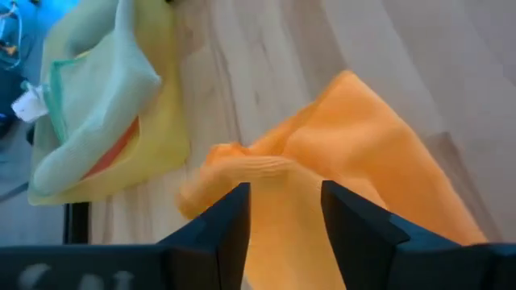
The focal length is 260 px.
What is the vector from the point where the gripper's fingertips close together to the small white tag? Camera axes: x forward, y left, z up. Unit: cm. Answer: (20.8, 29.4, 6.8)
